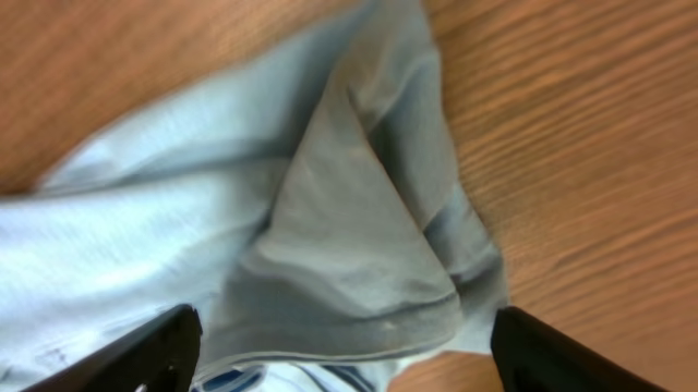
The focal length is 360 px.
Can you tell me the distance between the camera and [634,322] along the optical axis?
21.0 centimetres

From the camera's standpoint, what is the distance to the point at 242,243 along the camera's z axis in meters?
0.177

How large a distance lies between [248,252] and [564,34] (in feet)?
0.555

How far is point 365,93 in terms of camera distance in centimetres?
14.1

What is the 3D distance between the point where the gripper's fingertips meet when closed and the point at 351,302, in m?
0.078

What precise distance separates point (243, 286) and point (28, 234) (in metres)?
0.112

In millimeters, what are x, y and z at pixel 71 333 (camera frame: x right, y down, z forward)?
(-162, 82, 207)

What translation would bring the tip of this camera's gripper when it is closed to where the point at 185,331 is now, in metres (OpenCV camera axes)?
(-0.038, -0.002, -0.010)

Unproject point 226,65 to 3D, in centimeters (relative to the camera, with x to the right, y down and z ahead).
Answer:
(-5.0, -5.4, 14.7)

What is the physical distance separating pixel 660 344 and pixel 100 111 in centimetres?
33.7

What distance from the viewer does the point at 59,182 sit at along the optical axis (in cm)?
17.0

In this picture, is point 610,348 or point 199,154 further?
point 610,348

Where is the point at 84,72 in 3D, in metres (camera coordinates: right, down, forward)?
(-0.112, -0.052, 0.149)

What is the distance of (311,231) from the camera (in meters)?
0.158

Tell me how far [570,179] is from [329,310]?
133 millimetres

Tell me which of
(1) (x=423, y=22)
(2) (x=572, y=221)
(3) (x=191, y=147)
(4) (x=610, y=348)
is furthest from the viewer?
(4) (x=610, y=348)

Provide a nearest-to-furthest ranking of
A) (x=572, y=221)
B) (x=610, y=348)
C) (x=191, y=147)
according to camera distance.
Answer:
(x=191, y=147), (x=572, y=221), (x=610, y=348)

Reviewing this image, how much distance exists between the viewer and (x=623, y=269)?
193mm

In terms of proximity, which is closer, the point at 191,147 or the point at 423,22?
the point at 423,22

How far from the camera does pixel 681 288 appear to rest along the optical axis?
198 mm

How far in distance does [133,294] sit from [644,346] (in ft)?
1.008

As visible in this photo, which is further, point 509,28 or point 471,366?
point 471,366

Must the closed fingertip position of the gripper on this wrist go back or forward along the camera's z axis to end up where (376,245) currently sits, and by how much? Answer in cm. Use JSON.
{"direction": "forward", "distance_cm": 6.3}

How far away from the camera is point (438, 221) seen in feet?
0.551

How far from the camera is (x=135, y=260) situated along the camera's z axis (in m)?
0.186

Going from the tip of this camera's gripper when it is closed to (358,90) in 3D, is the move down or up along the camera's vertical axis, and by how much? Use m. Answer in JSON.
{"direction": "up", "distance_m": 0.076}

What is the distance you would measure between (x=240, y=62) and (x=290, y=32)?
2.5 cm
